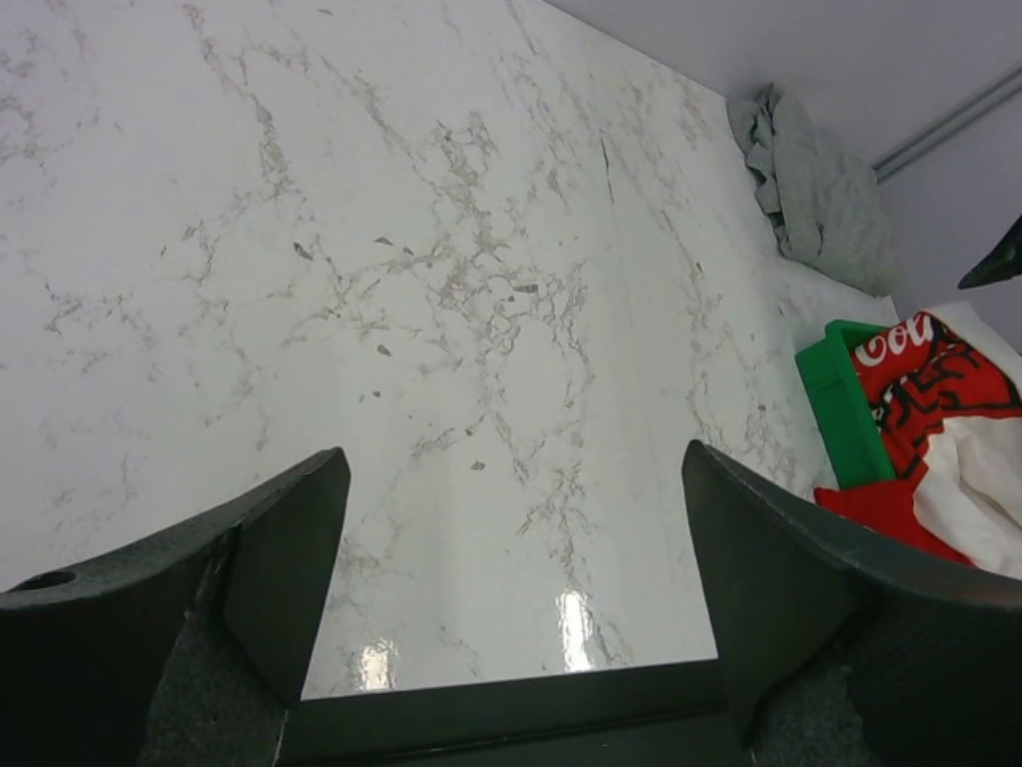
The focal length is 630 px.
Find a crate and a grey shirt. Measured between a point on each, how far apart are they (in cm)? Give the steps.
Crate: at (842, 417), depth ≈ 64.6 cm
Grey shirt: at (823, 184), depth ≈ 82.2 cm
Offset across the image ≈ 30.7 cm
Depth offset = 82.2 - 64.6 = 17.6 cm
Total distance = sqrt(offset across the image^2 + depth offset^2) = sqrt(30.7^2 + 17.6^2) = 35.4 cm
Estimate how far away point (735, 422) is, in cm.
60.5
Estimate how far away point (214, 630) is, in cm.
8.4
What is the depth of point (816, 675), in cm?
8.3
